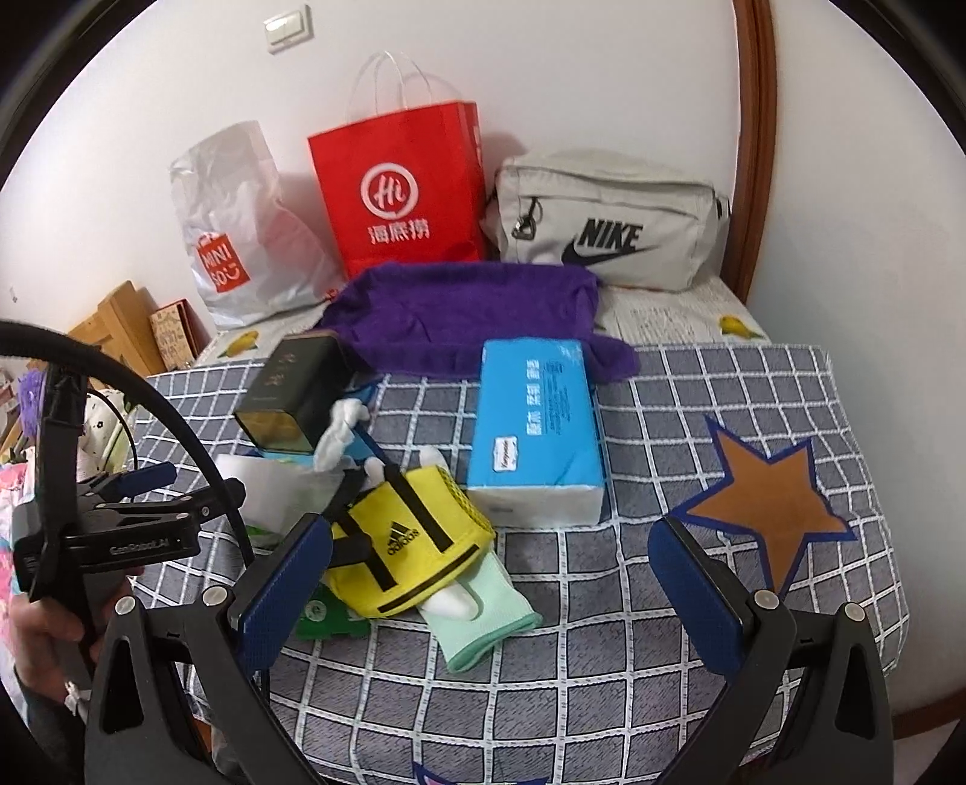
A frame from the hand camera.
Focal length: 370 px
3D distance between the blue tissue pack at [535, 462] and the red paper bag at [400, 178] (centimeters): 43.3
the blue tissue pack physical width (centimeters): 8.5
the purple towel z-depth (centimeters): 46.4
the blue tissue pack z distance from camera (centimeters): 23.5
